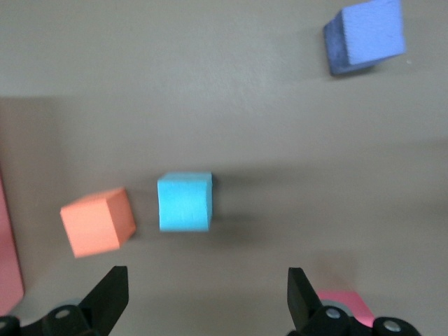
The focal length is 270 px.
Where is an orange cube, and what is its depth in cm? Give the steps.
Position in the image: (98, 221)
Edges: (67, 233), (132, 213)
Size in pixels = √((132 − 67)² + (233 − 213)²) = 68 px
Actual size ≈ 8.3 cm
Distance from the camera = focal length × actual size ÷ size in pixels = 270 × 8.3 ÷ 68 = 33.0 cm
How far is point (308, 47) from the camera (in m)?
0.342
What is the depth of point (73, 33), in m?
0.344
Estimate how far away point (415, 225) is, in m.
0.381
